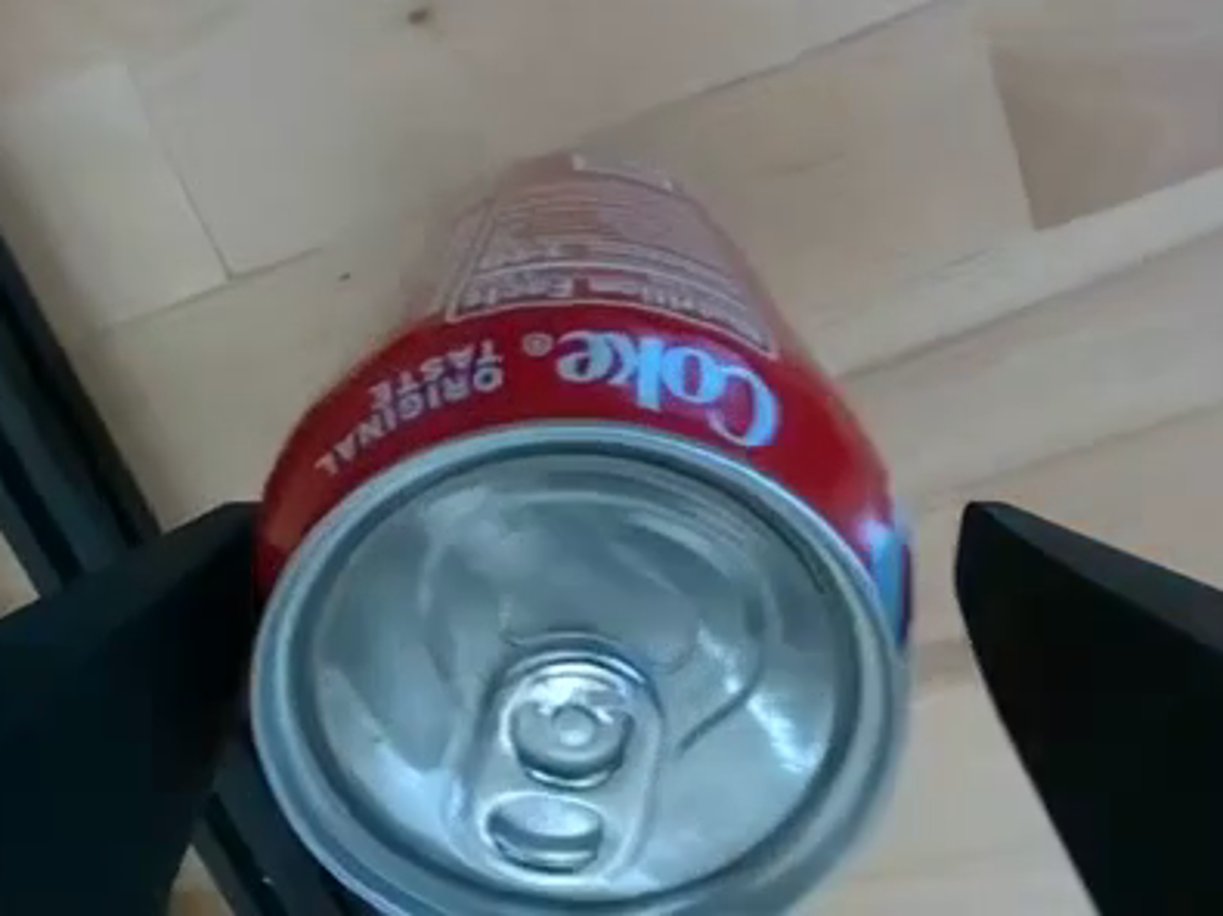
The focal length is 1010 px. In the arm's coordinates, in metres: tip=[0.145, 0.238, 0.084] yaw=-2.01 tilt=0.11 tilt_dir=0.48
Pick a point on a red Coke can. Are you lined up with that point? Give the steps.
Red Coke can: at (574, 639)
Going straight down, the gripper lands at: (599, 544)
Gap right in the picture ≈ -0.002 m
Gap up in the picture ≈ 0.005 m, after correcting for the viewing angle (in raw pixels, the point is below the landing spot)
Picture right, in the arm's axes = (cos(yaw), sin(yaw)) = (cos(-2.01), sin(-2.01)) = (-0.425, -0.905)
Picture up, in the arm's axes = (-sin(yaw), cos(yaw)) = (0.905, -0.425)
Move = gap right · picture right + gap up · picture up = -0.002 · (-0.425, -0.905) + 0.005 · (0.905, -0.425) = (0.005, 0.000) m
New position = tip + move = (0.145, 0.238) + (0.005, 0.000) = (0.150, 0.238) m
Length of the move = √(0.005² + 0.000²) = 0.005 m
Lined up (within 0.02 m)? 0.005 < 0.02, so yes
